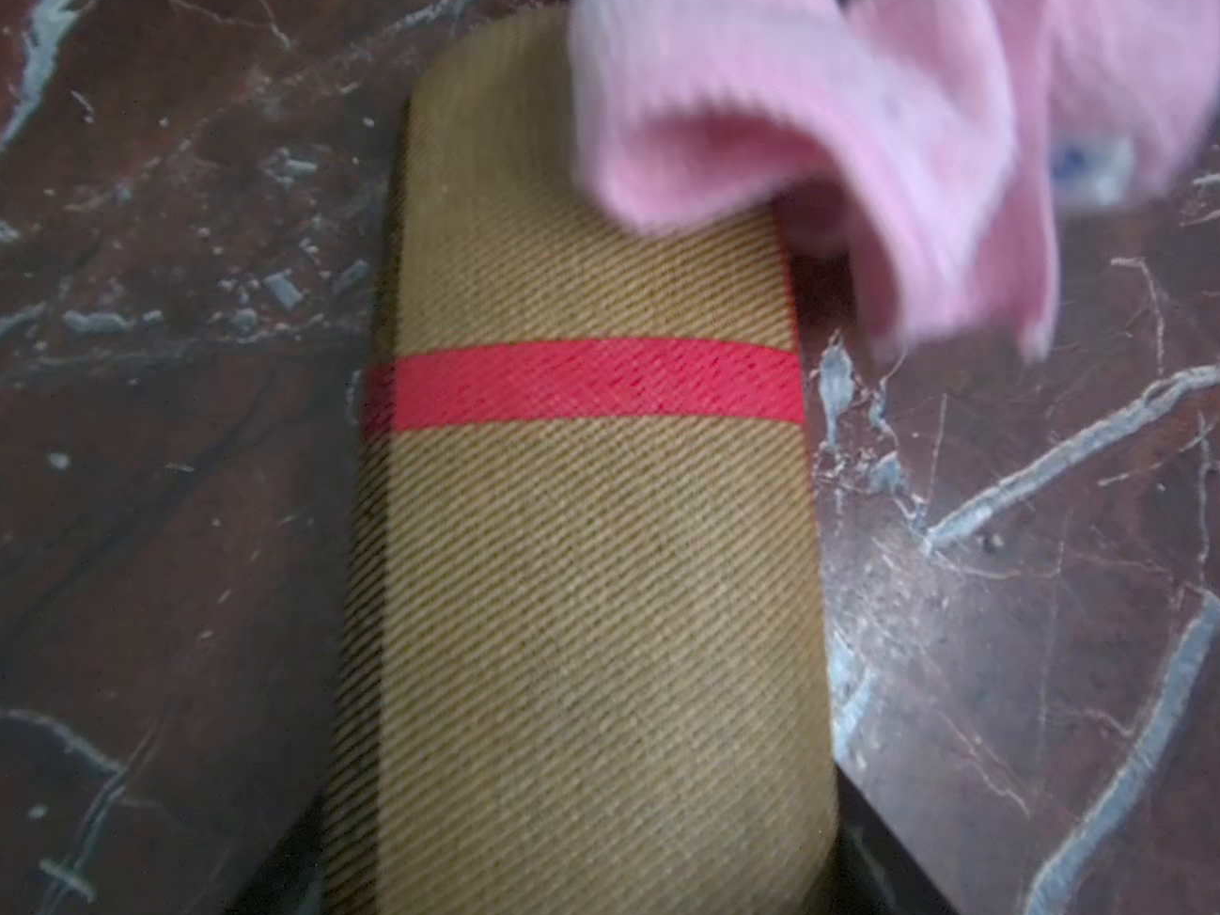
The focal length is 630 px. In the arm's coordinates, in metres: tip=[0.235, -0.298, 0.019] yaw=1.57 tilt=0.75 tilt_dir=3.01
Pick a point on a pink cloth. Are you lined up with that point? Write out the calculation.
Pink cloth: at (1008, 81)
Going straight down, the gripper lands at: (576, 747)
Gap right in the image ≈ 0.054 m
Gap up in the image ≈ 0.085 m
Image right, in the arm's axes = (cos(yaw), sin(yaw)) = (cos(1.57), sin(1.57)) = (0.001, 1.000)
Image up, in the arm's axes = (-sin(yaw), cos(yaw)) = (-1.000, 0.001)
Move = gap right × image right + gap up × image up = 0.054 × (0.001, 1.000) + 0.085 × (-1.000, 0.001) = (-0.085, 0.054) m
Goal = tip + move = (0.235, -0.298) + (-0.085, 0.054) = (0.150, -0.244) m
Distance to move = √((-0.085)² + 0.054²) = 0.101 m
Lined up (within 0.02 m)? 0.101 ≥ 0.02, so no
